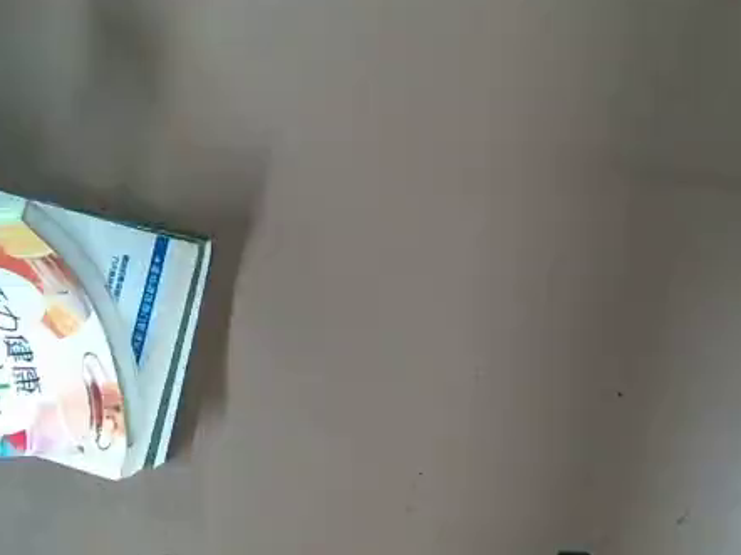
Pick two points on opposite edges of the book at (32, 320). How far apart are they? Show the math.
True span ≈ 17.1 cm
Edges: (24, 456), (40, 203)
Span in the image = √((40 − 24)² + (456 − 203)²) = 254 px
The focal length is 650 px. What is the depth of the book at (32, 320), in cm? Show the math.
Distance = focal length × true span ÷ span in the image = 650 × 17.1 ÷ 254 = 43.8 cm
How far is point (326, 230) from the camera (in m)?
0.475
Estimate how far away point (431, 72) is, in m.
0.470
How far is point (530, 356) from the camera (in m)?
0.469
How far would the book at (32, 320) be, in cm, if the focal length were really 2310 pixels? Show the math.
Distance = focal length × true span ÷ span in the image = 2310 × 17.1 ÷ 254 = 155.5 cm
